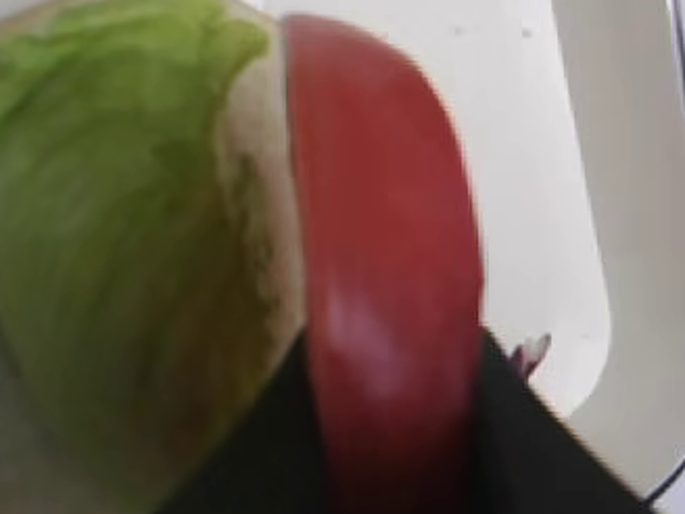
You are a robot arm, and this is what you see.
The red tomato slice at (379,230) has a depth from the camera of 4 inches.
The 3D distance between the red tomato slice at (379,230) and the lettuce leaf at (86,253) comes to 2 inches.
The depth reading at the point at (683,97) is 8 inches.
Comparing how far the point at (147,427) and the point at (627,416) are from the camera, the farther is the point at (627,416).
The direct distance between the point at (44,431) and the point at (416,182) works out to 3 inches.
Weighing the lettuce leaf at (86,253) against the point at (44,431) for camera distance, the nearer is the lettuce leaf at (86,253).
